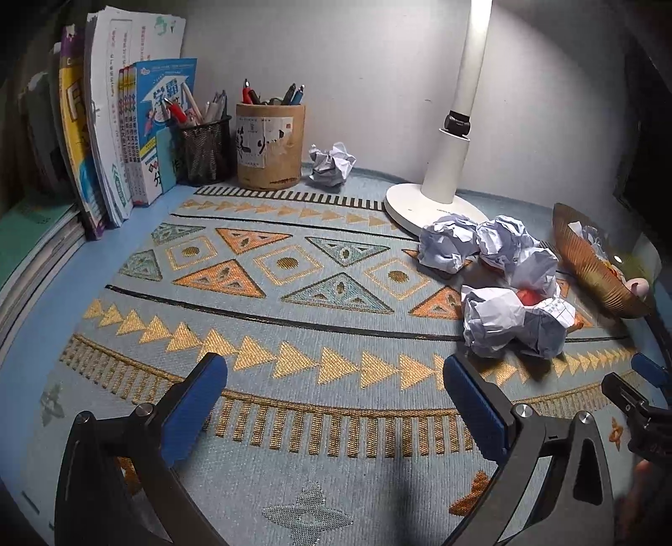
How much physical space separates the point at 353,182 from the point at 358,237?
6.08 inches

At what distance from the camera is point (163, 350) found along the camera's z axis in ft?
0.484

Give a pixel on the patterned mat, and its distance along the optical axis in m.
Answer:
(294, 319), 0.184 m

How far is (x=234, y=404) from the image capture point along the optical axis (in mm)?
132

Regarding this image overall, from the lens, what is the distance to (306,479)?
105mm

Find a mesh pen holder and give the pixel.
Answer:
(206, 151)

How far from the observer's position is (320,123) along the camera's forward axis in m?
0.345

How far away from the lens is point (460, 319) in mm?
199

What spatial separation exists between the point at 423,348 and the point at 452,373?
0.081 metres

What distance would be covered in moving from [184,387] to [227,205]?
10.69 inches

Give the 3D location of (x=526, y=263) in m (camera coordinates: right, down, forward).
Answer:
(0.160, -0.014, 0.169)

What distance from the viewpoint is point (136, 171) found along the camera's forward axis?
250mm

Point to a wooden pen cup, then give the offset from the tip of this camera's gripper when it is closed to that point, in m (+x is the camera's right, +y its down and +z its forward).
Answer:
(269, 147), offset (-0.081, -0.204, 0.161)

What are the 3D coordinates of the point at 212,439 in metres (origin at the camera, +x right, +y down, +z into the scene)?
(-0.067, 0.089, 0.113)

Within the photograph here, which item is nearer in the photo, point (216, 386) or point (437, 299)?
point (216, 386)

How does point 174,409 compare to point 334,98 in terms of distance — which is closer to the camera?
point 174,409

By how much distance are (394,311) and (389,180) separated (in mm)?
278

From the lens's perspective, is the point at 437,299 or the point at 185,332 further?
the point at 437,299

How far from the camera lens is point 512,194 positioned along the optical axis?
14.96 inches

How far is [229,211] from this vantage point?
0.287 m
